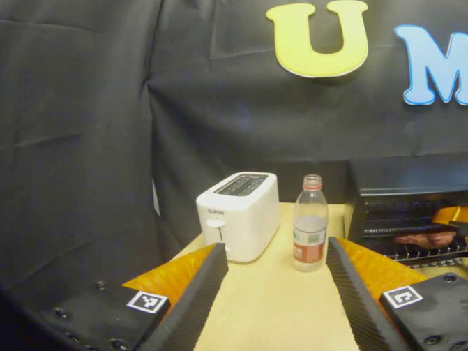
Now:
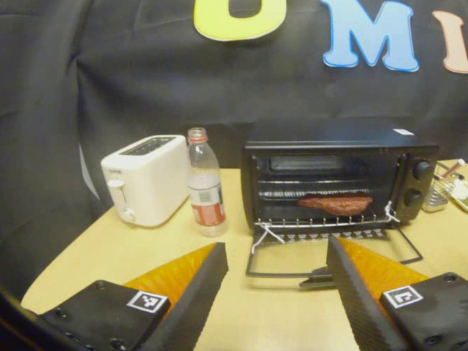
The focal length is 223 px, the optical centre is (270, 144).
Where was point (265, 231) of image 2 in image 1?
hidden
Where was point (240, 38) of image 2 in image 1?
[326, 75]
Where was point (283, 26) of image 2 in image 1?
[365, 63]
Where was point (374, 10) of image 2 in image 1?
[444, 43]
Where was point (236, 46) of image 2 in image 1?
[320, 82]
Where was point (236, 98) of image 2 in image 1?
[323, 135]
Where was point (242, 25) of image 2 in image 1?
[327, 61]
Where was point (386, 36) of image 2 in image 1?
[457, 71]
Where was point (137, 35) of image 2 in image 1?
[215, 66]
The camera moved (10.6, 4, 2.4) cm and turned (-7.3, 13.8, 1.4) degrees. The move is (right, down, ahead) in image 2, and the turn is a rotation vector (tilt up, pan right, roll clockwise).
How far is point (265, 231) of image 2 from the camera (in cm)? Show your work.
Match in image 1: hidden, so can't triangulate
Depth ≈ 39.1 cm
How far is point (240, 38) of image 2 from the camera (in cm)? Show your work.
Match in image 1: (326, 75)
Lens distortion: too large to triangulate
Depth ≈ 63.0 cm
